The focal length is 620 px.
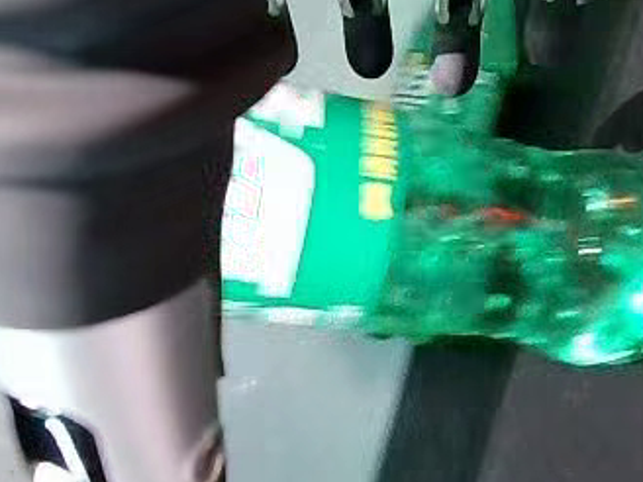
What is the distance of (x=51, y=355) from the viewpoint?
0.215ft

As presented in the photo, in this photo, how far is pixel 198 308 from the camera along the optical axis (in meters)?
0.07

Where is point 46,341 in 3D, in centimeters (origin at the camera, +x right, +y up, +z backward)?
(-2.7, -1.0, -6.4)

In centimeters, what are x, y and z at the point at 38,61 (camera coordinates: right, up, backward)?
(-2.2, 1.4, -5.0)

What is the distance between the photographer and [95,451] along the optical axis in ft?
0.24

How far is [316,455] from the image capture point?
40.8 centimetres

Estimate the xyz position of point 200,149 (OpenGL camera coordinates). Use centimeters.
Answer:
(-1.2, 0.9, -6.0)

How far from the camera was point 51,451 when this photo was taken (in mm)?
73

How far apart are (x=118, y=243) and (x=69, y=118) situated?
14mm

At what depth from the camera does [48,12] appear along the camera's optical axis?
46 millimetres

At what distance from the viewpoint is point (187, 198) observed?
0.204 feet

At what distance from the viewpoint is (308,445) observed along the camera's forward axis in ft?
1.33

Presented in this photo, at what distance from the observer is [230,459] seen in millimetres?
408
